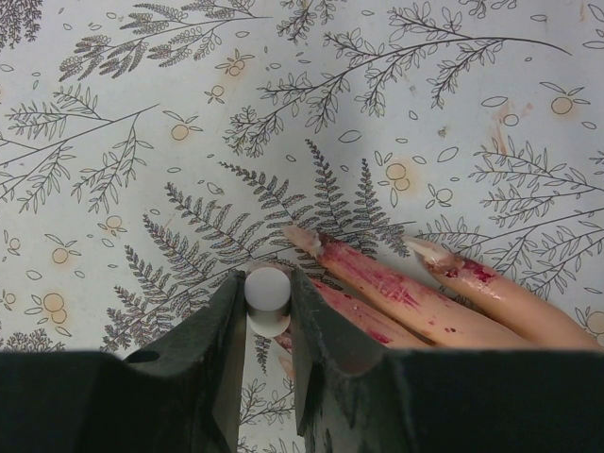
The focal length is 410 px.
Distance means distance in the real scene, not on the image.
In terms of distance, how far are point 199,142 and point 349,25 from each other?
0.300 ft

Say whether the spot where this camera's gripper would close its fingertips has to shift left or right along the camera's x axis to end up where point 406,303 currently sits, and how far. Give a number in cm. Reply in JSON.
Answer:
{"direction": "right", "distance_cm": 5.3}

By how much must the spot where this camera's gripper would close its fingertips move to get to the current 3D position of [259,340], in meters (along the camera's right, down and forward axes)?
(-0.008, 0.034, 0.043)

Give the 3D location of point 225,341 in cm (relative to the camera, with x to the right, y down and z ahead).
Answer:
(-1.9, 2.8, 9.8)

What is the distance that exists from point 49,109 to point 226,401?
7.32 inches

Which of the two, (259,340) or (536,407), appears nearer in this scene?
(536,407)

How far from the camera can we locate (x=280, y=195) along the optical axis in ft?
0.640

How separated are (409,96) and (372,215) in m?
0.058

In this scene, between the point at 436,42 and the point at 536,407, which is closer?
the point at 536,407

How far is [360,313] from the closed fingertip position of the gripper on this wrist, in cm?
4.2

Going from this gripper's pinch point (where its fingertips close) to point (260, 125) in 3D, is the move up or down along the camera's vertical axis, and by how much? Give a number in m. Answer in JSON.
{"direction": "up", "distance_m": 0.069}

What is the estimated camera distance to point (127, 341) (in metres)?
0.194

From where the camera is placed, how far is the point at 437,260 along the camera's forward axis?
17.4cm

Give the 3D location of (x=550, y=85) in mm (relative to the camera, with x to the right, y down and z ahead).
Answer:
(112, -64, 193)

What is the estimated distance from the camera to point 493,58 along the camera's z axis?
0.638 feet

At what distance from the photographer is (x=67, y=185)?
0.656ft

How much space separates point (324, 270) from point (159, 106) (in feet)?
0.377

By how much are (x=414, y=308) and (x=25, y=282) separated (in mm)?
190

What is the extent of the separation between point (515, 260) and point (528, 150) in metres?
0.050

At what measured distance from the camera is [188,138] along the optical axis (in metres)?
0.199

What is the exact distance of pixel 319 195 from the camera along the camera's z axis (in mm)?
194

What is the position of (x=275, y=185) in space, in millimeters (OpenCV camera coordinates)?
(-13, -20, 195)

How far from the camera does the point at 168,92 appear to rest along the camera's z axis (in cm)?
20.0

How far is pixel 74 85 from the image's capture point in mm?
203

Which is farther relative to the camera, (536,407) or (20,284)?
(20,284)
